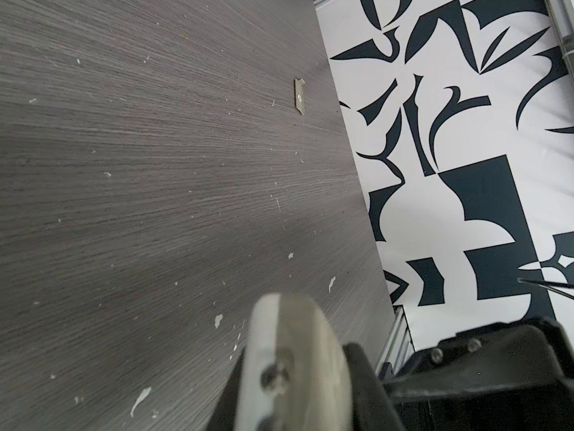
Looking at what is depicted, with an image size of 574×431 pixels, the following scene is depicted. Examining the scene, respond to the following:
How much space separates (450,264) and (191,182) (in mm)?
635

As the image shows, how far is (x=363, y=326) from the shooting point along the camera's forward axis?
55.1 cm

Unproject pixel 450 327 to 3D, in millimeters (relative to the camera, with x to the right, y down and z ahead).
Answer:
(358, 223, 738)

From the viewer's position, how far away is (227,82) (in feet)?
1.158

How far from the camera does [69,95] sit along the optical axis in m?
0.200

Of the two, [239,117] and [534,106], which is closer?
[239,117]

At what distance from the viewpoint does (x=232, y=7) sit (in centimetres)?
39.3

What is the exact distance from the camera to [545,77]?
59.7 cm

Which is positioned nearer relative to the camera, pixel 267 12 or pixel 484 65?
pixel 267 12

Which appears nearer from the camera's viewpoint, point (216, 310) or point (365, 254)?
point (216, 310)

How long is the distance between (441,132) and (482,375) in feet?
2.179

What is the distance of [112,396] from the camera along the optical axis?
0.641ft

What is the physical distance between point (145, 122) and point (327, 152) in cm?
39.0

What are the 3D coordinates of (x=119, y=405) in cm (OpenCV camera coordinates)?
(-9.2, 9.6, 19.9)

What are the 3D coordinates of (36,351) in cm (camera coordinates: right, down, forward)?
(-11.8, 5.9, 16.9)

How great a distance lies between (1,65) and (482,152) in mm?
745

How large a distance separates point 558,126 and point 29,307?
0.799 metres

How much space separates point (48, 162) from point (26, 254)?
47mm

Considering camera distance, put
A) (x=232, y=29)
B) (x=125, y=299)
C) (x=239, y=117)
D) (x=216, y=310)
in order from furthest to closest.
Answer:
(x=232, y=29)
(x=239, y=117)
(x=216, y=310)
(x=125, y=299)

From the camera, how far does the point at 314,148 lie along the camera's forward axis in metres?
0.539

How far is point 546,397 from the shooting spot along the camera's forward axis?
0.142 meters

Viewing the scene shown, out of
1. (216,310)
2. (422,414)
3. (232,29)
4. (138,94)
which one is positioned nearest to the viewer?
(422,414)

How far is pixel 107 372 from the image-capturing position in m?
0.196
